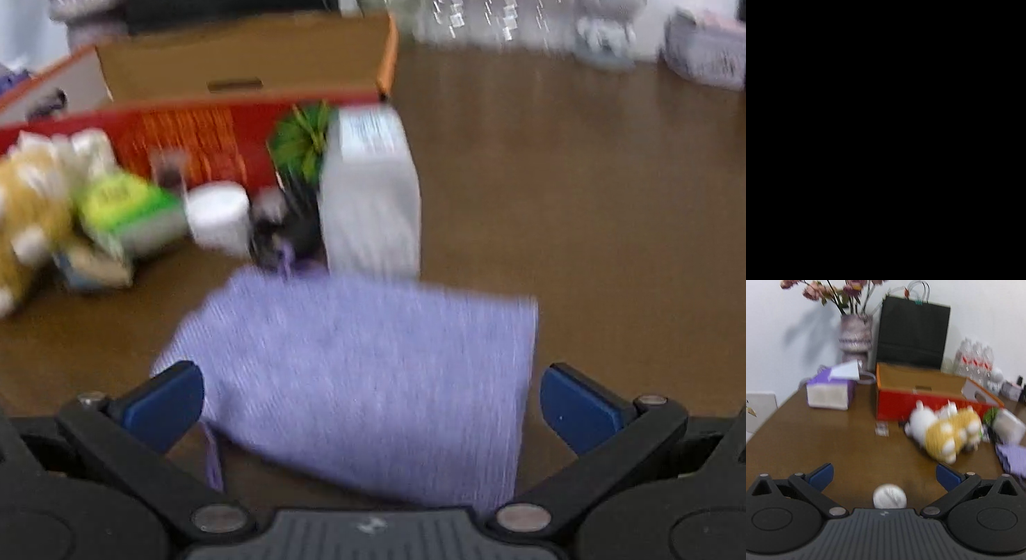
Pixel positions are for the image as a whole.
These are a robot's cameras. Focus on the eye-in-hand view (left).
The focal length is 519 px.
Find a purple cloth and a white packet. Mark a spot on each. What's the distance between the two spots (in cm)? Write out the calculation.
Purple cloth: pixel (373, 384), depth: about 18.4 cm
White packet: pixel (373, 195), depth: about 22.6 cm
Offset across the image: about 7.2 cm
Depth offset = 22.6 - 18.4 = 4.2 cm
Total distance = sqrt(offset across the image^2 + depth offset^2) = sqrt(7.2^2 + 4.2^2) = 8.3 cm
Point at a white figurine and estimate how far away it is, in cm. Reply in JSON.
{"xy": [609, 14], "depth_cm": 53.6}
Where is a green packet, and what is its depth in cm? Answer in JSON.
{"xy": [130, 209], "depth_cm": 25.2}
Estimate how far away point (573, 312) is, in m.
0.23
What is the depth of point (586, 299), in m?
0.24
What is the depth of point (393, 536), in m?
0.05
